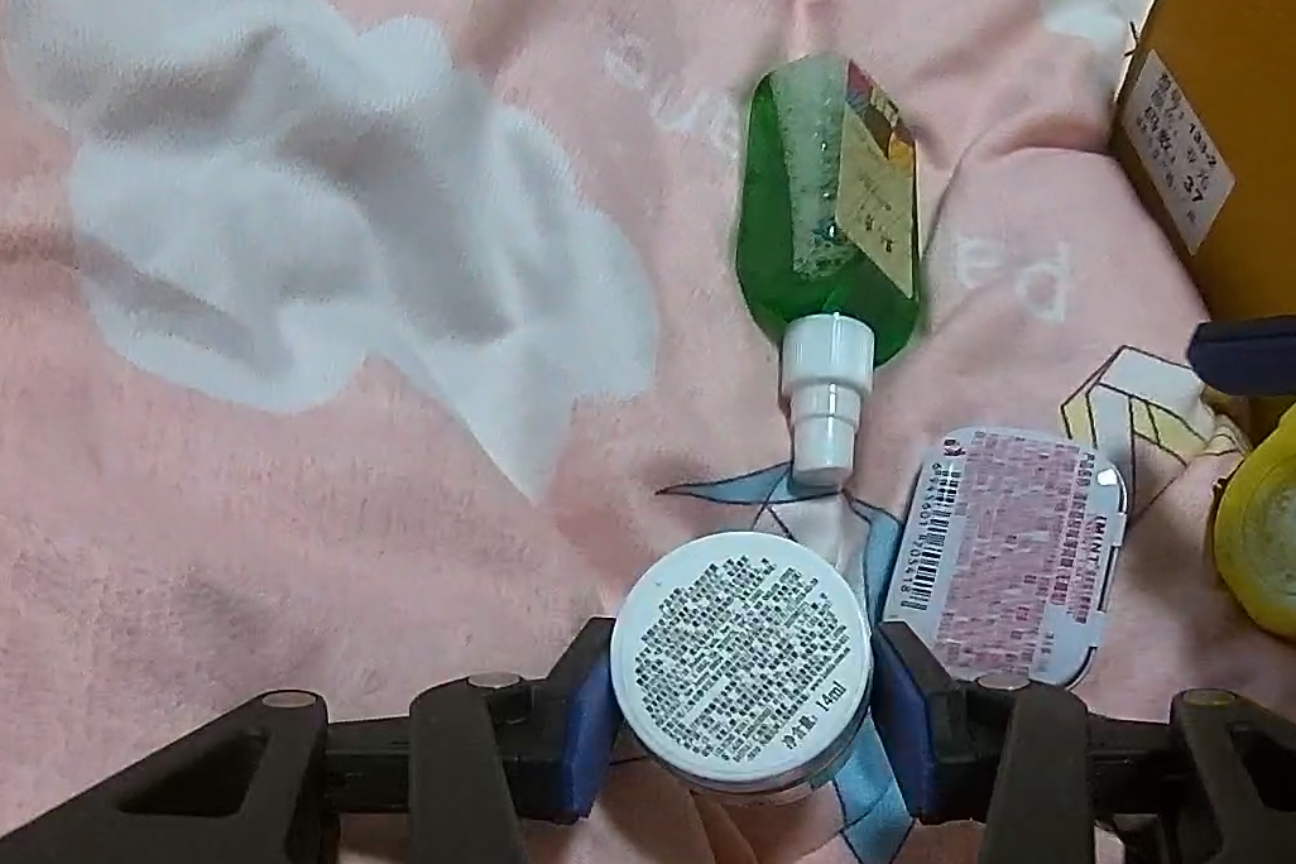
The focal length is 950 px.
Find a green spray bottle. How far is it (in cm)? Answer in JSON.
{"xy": [836, 192], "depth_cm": 22.4}
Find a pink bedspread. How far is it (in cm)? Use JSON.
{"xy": [245, 524], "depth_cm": 11.4}
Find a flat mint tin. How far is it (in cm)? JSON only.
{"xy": [1006, 557], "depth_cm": 19.8}
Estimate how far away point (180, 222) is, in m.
0.130
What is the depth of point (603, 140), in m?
0.214
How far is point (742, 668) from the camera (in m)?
0.131
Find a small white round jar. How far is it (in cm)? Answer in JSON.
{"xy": [739, 667], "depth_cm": 13.1}
